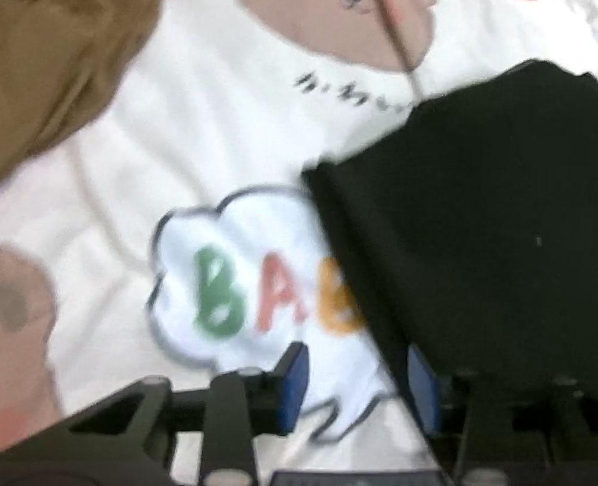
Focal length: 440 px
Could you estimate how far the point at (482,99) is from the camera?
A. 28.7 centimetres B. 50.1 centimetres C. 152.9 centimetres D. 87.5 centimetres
A. 28.7 centimetres
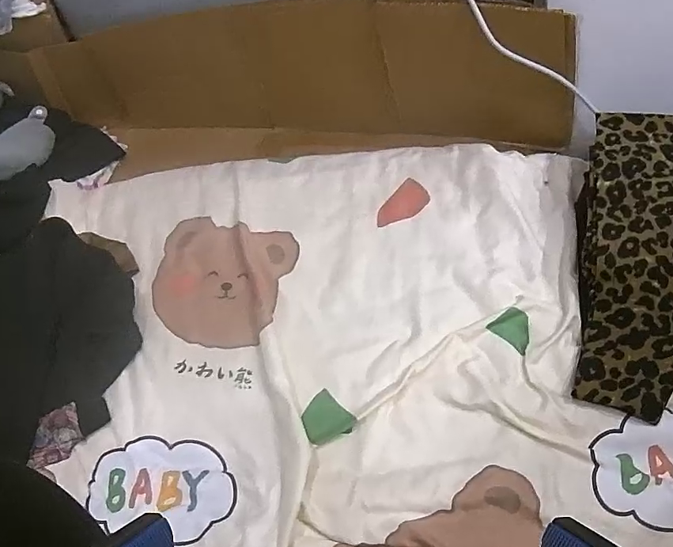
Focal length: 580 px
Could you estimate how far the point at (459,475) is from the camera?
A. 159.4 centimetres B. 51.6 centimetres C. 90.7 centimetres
B. 51.6 centimetres
